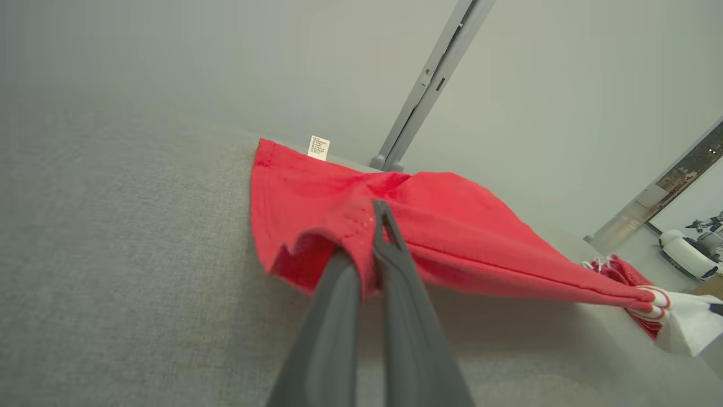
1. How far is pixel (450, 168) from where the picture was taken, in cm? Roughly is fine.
88 cm.
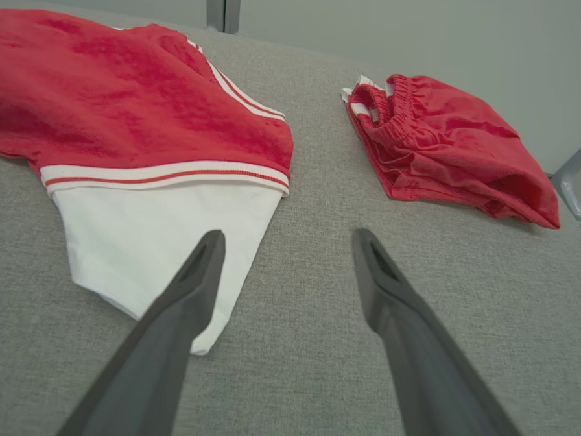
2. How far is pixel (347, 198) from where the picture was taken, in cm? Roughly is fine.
25 cm.
